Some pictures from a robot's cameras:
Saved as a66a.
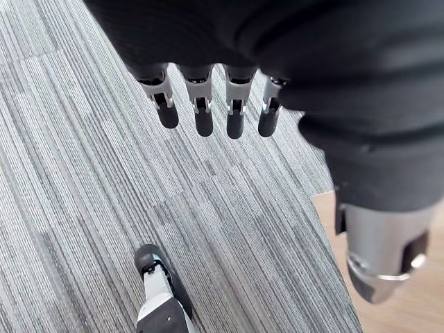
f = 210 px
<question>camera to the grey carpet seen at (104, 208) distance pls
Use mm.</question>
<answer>481</answer>
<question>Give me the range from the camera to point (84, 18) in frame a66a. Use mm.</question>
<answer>580</answer>
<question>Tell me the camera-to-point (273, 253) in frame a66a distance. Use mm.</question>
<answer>554</answer>
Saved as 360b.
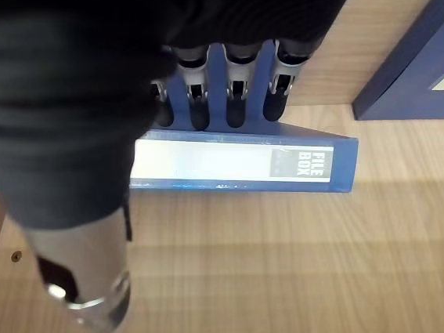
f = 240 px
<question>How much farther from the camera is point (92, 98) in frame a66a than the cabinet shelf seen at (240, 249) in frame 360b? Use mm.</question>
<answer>219</answer>
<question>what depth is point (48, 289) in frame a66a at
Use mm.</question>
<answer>419</answer>
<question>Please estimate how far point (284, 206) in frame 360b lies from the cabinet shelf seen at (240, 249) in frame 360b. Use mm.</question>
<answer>86</answer>
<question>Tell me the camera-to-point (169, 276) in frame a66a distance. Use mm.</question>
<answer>472</answer>
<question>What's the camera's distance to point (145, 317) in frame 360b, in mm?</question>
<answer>276</answer>
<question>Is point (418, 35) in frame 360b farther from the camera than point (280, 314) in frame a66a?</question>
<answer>no</answer>
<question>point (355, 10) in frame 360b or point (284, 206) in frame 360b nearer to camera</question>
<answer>point (355, 10) in frame 360b</answer>
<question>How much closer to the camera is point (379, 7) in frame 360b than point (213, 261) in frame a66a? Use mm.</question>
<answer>271</answer>
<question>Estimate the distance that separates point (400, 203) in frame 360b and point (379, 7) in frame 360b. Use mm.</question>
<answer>251</answer>
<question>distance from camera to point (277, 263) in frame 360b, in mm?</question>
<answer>309</answer>
